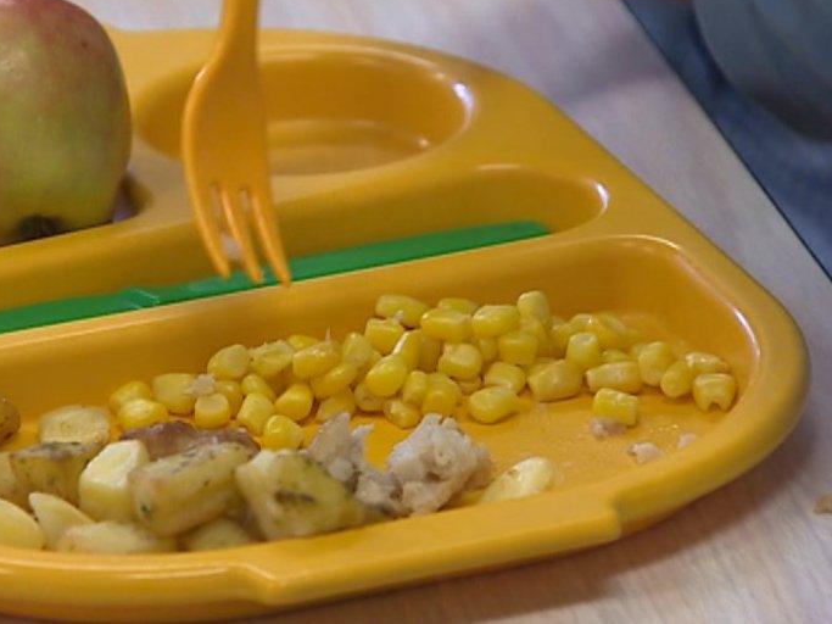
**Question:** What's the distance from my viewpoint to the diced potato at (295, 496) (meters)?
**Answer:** In camera coordinates, the diced potato at (295, 496) has a depth of 0.588 meters.

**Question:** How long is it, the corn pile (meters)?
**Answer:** The longest measurement of the corn pile is around 0.143 meters.

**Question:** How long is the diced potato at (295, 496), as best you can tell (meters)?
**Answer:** The true length of the diced potato at (295, 496), not its pixel size, is 0.028 meters.

